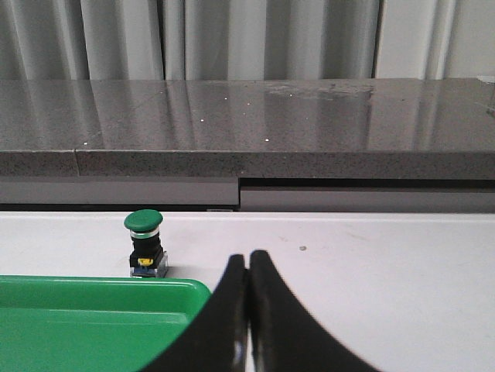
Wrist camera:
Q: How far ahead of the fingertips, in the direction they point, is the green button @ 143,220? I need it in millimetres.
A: 251 millimetres.
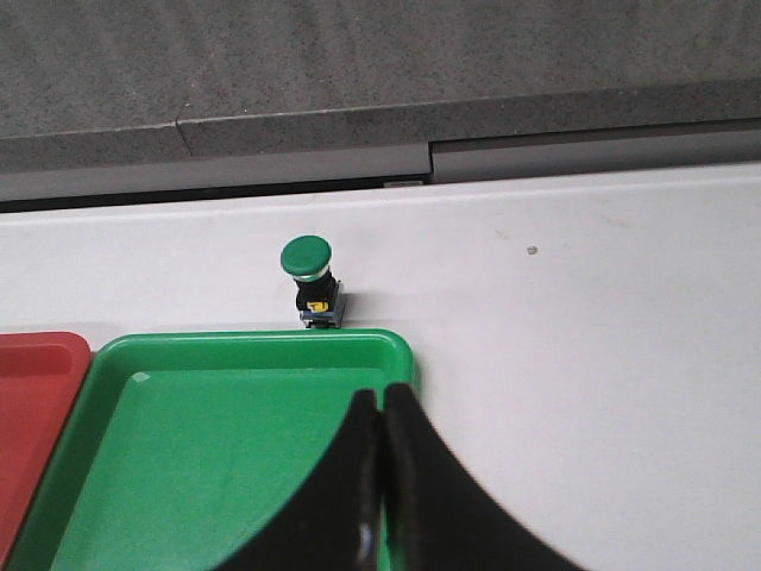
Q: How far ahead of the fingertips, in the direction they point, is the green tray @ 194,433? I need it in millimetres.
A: 262 millimetres.
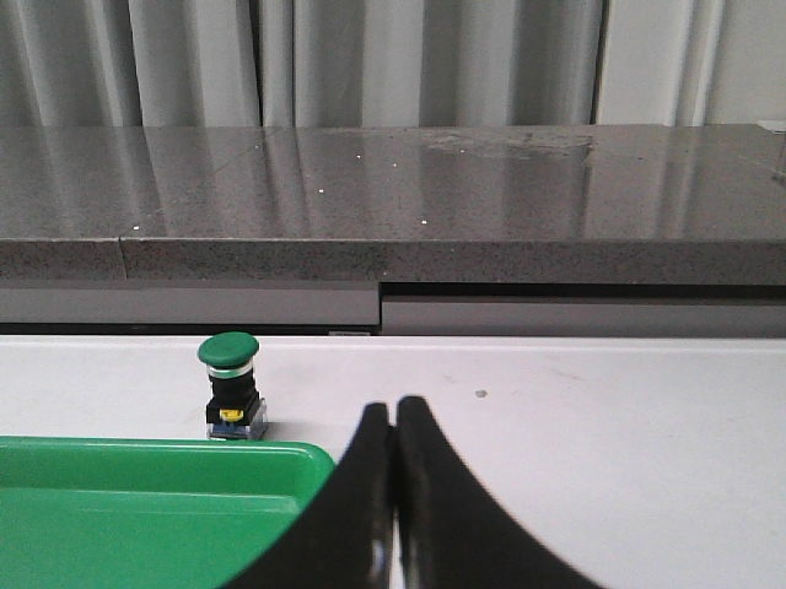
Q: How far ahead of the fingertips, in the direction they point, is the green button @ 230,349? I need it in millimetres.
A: 251 millimetres.
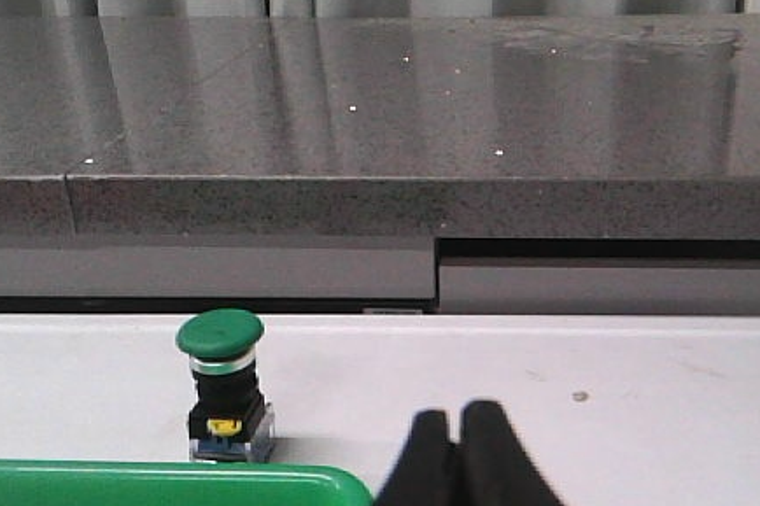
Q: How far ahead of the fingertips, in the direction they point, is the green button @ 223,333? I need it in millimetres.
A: 252 millimetres.
